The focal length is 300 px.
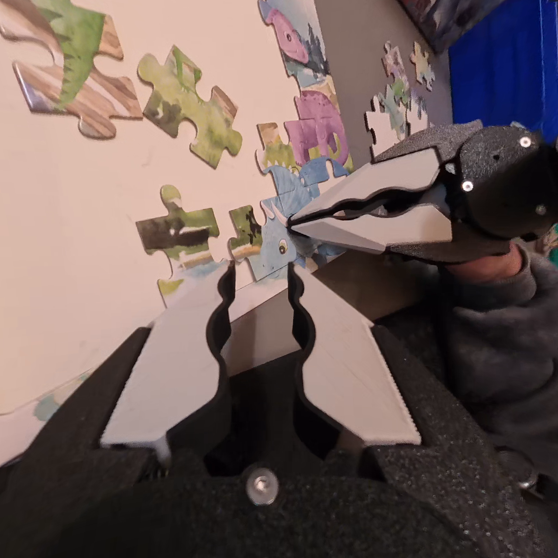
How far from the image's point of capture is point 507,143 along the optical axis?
196 millimetres

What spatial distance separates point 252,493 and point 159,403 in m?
0.031

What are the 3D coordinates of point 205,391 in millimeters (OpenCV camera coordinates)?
(-18, 28, 71)

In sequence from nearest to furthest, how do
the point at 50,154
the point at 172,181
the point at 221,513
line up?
1. the point at 221,513
2. the point at 50,154
3. the point at 172,181

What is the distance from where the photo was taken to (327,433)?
6.9 centimetres

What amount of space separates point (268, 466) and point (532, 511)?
8.84 inches

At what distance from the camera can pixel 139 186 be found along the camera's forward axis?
149mm

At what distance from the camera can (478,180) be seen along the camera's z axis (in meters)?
0.194

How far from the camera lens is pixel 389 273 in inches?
12.55

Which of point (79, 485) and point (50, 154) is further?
point (50, 154)

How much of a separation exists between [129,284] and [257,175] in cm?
11.1

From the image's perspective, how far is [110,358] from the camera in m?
0.080

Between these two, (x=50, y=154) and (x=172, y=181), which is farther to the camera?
(x=172, y=181)

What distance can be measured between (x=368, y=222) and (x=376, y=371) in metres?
0.139

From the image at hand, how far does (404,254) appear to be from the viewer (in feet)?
0.646

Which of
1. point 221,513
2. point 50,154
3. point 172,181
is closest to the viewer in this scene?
point 221,513

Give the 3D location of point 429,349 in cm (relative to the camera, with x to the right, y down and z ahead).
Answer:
(16.1, 7.7, 32.3)

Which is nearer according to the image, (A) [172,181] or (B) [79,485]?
(B) [79,485]

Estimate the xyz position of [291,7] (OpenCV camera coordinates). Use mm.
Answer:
(9, -201, 234)

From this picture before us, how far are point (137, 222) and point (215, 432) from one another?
115 millimetres

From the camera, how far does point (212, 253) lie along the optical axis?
0.174 meters

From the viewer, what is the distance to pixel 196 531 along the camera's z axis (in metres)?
0.044

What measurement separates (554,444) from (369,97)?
381mm
